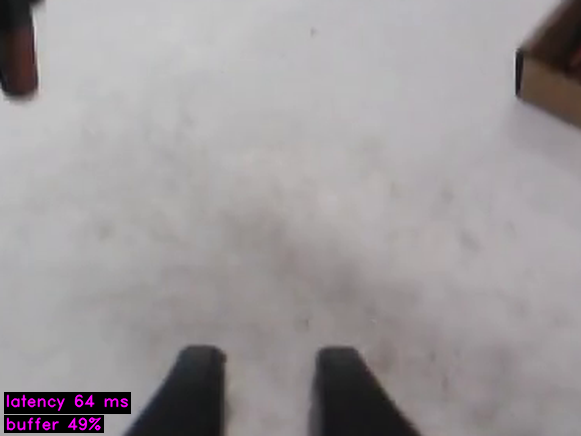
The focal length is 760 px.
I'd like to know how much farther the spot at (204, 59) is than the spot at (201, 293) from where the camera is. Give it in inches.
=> 3.3 inches, approximately.
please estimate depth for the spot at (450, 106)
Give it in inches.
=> That's 16.7 inches.
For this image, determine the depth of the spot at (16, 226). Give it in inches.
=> About 17.3 inches from the camera.
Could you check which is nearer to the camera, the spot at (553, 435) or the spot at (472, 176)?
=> The closer one is the spot at (553, 435).
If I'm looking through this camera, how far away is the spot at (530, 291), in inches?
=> It's roughly 14.3 inches from the lens.
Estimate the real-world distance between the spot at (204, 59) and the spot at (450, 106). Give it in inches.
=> Approximately 6.2 inches.
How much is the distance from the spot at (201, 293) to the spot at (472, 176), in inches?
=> That's roughly 6.0 inches.
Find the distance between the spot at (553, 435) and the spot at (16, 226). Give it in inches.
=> My estimate is 11.9 inches.
